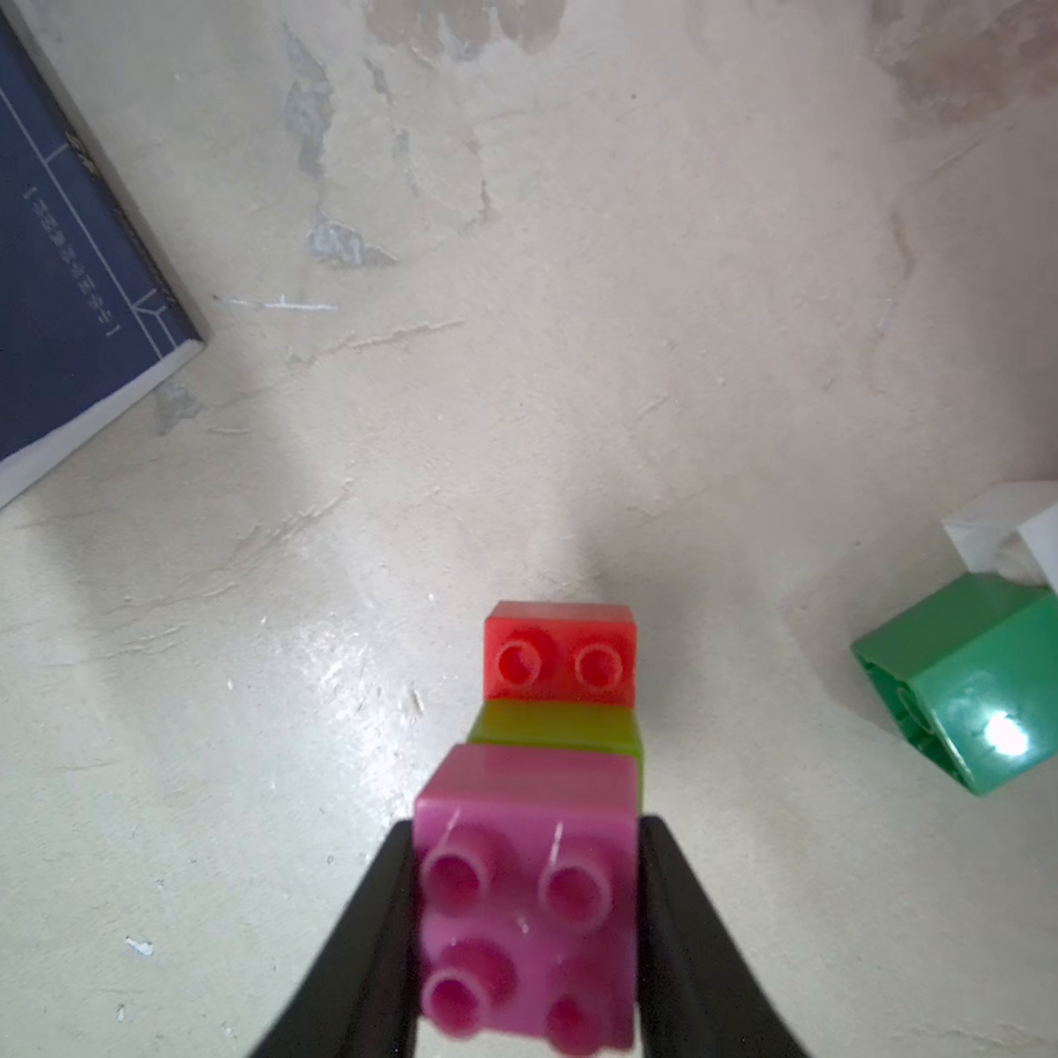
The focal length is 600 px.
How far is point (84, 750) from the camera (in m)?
0.197
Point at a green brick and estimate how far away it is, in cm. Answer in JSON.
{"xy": [990, 681], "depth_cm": 14.0}
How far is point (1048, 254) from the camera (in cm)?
16.5
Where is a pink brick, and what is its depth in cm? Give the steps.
Pixel: (525, 824)
Edges: (420, 897), (636, 901)
Size in pixels = √((636 − 420)² + (901 − 897)²) = 216 px
Actual size ≈ 3.0 cm
Depth = focal length × actual size ÷ size in pixels = 600 × 3.0 ÷ 216 = 8.3 cm
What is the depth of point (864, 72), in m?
0.167
